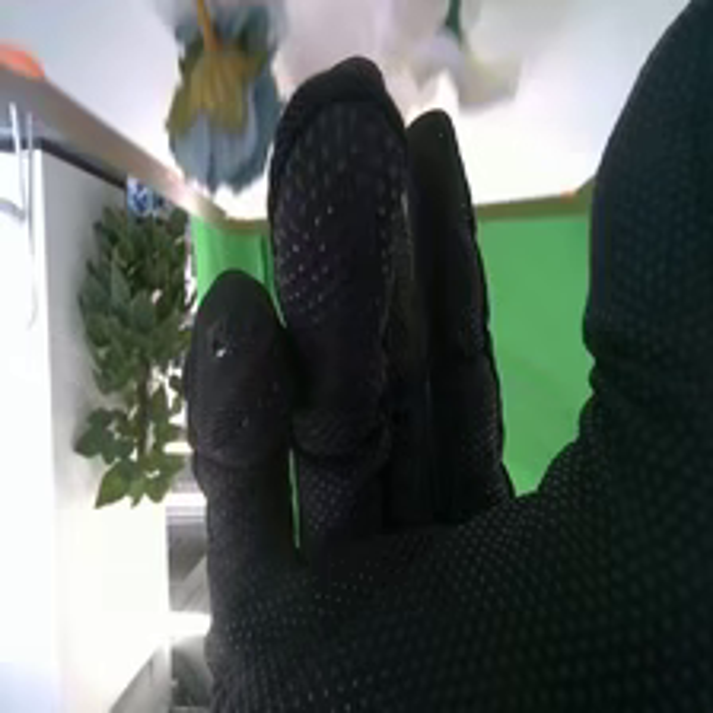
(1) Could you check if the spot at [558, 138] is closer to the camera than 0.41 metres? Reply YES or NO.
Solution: YES.
